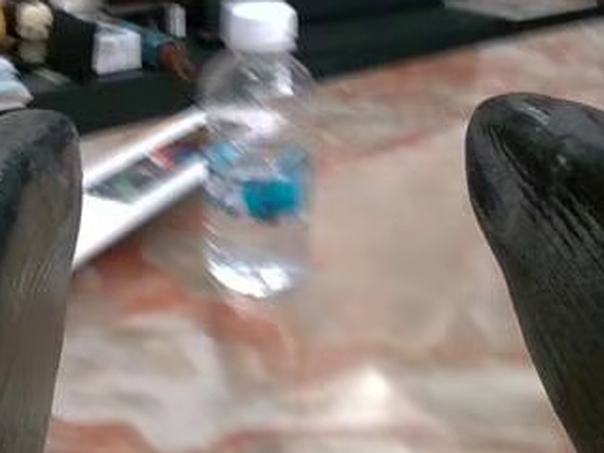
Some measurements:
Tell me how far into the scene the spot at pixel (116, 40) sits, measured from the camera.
It's roughly 121.6cm from the lens.
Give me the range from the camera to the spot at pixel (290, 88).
Roughly 34.8cm.
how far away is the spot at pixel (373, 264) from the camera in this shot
It's about 41.2cm away.
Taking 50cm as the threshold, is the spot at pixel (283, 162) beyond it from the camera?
No.
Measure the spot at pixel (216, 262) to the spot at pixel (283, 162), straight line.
6.5cm
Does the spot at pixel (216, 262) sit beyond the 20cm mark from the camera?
Yes.
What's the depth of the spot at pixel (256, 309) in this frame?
Roughly 37.0cm.
